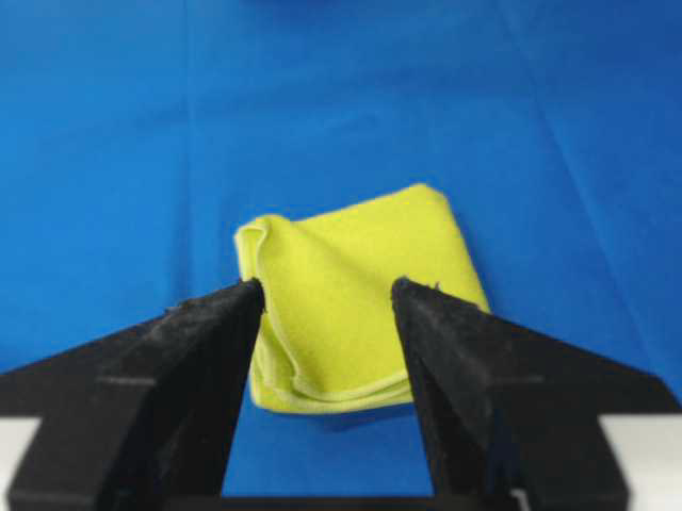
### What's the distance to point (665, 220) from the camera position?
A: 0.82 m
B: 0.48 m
B

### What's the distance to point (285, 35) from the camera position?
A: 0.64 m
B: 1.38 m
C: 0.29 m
A

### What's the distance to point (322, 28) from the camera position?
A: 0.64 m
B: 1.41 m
A

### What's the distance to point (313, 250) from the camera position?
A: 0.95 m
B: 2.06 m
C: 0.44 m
C

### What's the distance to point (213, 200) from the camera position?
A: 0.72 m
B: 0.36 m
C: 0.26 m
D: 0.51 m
D

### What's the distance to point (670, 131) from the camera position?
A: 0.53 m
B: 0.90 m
A

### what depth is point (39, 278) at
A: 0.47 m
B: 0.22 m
A

